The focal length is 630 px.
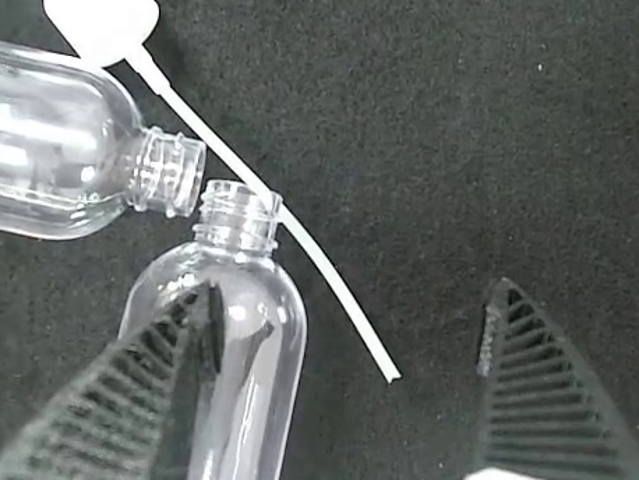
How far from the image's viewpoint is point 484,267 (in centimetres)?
17.8

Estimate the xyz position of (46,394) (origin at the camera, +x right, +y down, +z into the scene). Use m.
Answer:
(-0.071, 0.040, 0.163)

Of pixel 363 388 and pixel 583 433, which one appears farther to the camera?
pixel 363 388

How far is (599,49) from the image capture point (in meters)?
0.186

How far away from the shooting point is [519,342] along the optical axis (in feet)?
0.363

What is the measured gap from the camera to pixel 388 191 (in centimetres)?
17.7

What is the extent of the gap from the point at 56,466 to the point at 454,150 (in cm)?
13.3

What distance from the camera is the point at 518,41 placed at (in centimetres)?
18.4

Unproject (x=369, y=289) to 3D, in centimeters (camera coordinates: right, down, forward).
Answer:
(1.4, 1.4, 17.4)

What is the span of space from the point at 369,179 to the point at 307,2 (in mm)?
54

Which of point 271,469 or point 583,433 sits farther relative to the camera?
point 271,469

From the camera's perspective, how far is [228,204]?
0.454ft

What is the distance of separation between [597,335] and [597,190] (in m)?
0.040

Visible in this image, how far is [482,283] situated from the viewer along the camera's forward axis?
17.7 cm

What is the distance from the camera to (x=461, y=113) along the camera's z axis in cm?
18.1

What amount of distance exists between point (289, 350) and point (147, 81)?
0.268ft

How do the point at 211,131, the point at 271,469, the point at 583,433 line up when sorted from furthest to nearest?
the point at 211,131 > the point at 271,469 > the point at 583,433

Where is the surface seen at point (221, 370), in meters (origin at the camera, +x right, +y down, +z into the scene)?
(-0.020, 0.026, 0.127)

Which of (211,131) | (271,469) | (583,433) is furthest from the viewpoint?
(211,131)

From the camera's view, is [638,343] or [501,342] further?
[638,343]

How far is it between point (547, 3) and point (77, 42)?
13.3 cm

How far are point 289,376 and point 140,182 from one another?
0.181 feet

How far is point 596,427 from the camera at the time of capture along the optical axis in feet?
0.303
